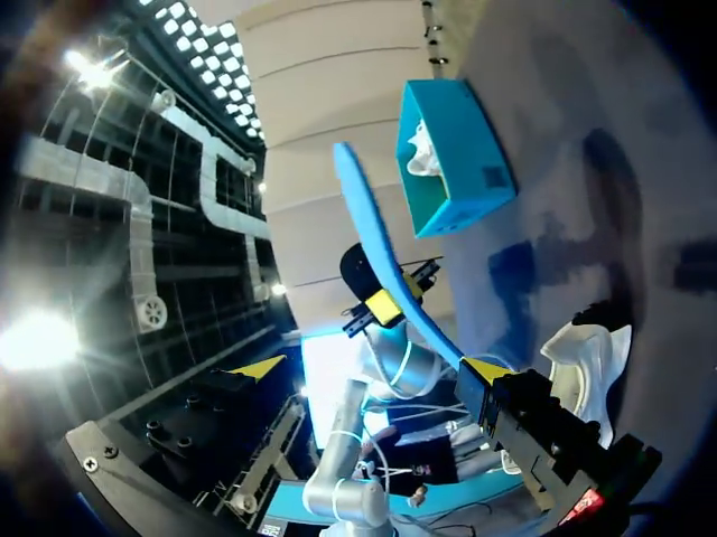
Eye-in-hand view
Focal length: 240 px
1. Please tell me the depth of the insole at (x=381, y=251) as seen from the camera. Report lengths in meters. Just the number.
0.15
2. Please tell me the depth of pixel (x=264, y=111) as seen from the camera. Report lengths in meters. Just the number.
1.69
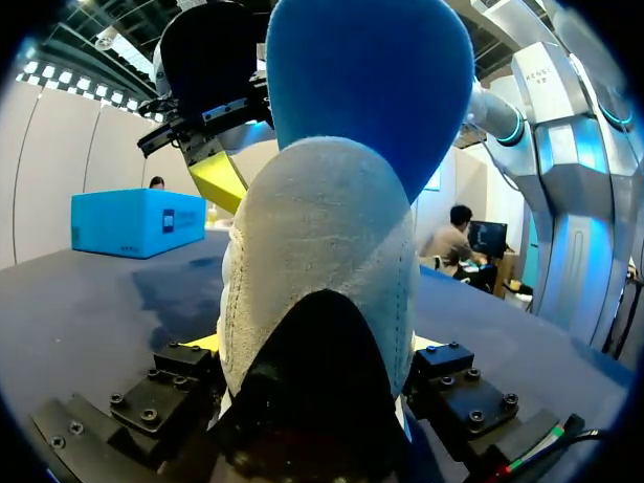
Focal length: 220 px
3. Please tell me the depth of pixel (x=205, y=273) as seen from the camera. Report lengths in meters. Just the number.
0.31
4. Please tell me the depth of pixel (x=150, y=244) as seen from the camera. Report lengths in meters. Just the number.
0.35
